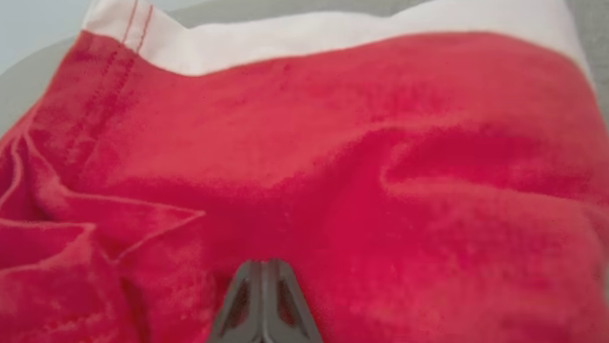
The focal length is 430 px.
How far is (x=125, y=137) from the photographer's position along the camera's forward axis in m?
0.150

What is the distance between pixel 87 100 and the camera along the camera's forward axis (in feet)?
0.521

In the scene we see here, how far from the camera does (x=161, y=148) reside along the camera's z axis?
0.143 m

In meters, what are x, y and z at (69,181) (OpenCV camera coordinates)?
(-0.078, 0.003, 0.140)

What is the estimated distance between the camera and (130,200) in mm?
127

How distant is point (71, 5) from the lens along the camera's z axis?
0.644m

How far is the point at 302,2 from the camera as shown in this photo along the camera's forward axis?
0.967 ft

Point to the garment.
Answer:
[418,177]

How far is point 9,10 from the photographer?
2.277 feet

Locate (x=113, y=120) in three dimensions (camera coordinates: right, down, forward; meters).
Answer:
(-0.069, -0.018, 0.157)

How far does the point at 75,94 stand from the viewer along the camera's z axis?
0.160 m
